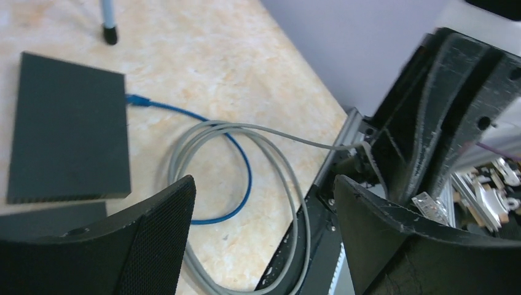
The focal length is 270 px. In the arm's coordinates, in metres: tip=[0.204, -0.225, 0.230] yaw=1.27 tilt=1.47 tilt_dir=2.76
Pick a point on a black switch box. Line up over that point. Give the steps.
Black switch box: at (69, 153)
Going straight down, the gripper lands at: (146, 250)
Gap right in the image ≈ -0.103 m
Gap up in the image ≈ 0.076 m
Image right, in the arm's axes = (cos(yaw), sin(yaw)) = (cos(1.27), sin(1.27)) = (0.296, 0.955)
Image up, in the arm's axes = (-sin(yaw), cos(yaw)) = (-0.955, 0.296)
Move = gap right * image right + gap up * image up = -0.103 * (0.296, 0.955) + 0.076 * (-0.955, 0.296) = (-0.103, -0.076) m
Goal = tip + move = (0.204, -0.225) + (-0.103, -0.076) = (0.101, -0.301) m
Length of the move = sqrt((-0.103)^2 + (-0.076)^2) = 0.128 m
Lined up before moving (within 0.02 m)? 0.128 >= 0.02, so no
